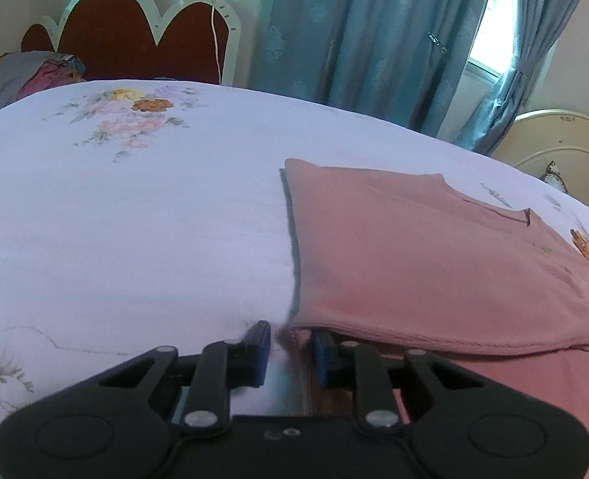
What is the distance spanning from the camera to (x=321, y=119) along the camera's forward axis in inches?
17.29

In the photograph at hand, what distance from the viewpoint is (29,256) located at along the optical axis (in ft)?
0.48

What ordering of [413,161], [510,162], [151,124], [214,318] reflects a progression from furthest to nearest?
[510,162]
[413,161]
[151,124]
[214,318]

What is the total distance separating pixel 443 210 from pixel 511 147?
1475 millimetres

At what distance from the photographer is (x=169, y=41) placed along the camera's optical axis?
110.9 centimetres

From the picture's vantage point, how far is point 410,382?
8.3cm

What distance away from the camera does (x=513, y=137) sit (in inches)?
48.68

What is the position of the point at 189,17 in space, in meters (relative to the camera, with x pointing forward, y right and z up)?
(1.050, -0.459, 1.000)

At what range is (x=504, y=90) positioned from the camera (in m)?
1.08

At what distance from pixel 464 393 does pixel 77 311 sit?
0.18 metres

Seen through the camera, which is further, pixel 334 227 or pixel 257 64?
pixel 257 64

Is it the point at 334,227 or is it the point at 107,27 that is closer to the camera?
the point at 334,227

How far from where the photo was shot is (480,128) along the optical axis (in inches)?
47.88

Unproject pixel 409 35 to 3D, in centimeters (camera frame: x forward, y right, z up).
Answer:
(102.2, 48.2, 86.6)

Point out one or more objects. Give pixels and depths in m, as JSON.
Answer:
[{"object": "pale lilac bedsheet", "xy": [134, 226], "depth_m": 0.193}, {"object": "pink shirt", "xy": [423, 259], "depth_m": 0.210}]

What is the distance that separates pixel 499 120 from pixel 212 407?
1.59 meters

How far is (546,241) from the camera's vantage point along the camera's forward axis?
31.4 centimetres

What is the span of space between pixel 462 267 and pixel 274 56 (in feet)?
4.08
